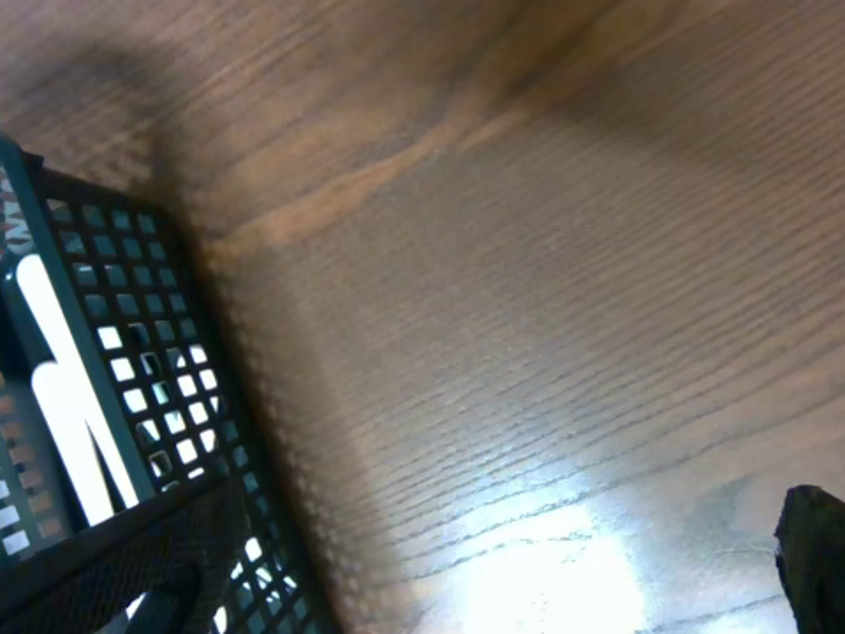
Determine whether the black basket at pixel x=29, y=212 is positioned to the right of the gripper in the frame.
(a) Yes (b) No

(b)

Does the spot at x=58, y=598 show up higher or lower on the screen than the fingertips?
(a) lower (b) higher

(a)

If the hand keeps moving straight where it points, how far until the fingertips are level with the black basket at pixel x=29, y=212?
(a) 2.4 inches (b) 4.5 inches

(b)

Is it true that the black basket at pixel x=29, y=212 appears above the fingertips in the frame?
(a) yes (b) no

(a)

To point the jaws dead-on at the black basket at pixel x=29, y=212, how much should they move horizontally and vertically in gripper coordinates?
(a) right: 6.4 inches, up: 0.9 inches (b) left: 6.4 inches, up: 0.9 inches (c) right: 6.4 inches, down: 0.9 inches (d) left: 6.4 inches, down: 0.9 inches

(b)

